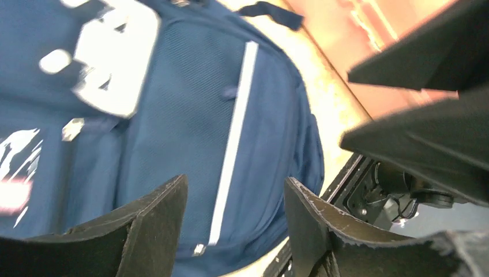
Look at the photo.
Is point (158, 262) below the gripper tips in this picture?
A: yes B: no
A
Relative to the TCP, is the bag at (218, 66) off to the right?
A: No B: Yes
A
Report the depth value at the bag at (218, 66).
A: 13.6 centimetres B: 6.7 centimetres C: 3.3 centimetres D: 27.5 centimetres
D
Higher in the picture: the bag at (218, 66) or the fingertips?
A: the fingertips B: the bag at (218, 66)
B
